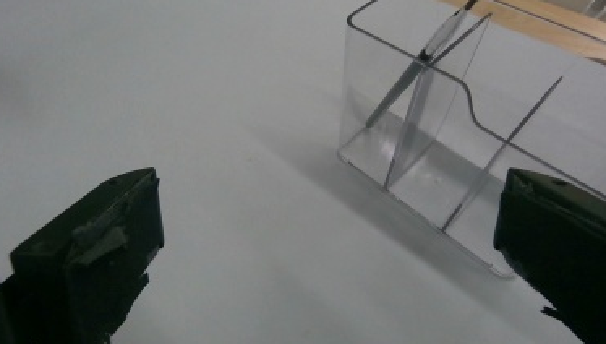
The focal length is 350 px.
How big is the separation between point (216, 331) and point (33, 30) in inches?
13.71

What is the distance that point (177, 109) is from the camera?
0.890ft

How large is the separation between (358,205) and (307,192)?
0.111 ft

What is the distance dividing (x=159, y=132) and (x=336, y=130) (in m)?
0.131

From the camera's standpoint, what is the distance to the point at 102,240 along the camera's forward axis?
0.066 m

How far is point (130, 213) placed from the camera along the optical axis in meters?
0.074

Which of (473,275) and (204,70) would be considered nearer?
(473,275)

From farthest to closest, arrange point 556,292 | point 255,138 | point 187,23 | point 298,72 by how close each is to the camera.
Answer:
point 187,23 → point 298,72 → point 255,138 → point 556,292

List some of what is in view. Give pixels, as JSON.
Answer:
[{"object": "slim dark stick", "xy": [425, 54]}, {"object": "clear plastic organizer", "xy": [472, 133]}]

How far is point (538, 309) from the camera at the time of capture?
0.187 m

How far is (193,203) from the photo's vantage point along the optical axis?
225mm

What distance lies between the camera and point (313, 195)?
8.92 inches

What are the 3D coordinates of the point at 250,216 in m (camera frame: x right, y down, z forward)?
(-0.033, 0.028, 0.219)

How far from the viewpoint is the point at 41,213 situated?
0.735ft

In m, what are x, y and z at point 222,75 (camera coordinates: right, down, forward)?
(-0.067, -0.081, 0.291)

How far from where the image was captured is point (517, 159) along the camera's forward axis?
13.6cm

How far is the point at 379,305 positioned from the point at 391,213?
56 mm

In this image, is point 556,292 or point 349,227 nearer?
point 556,292
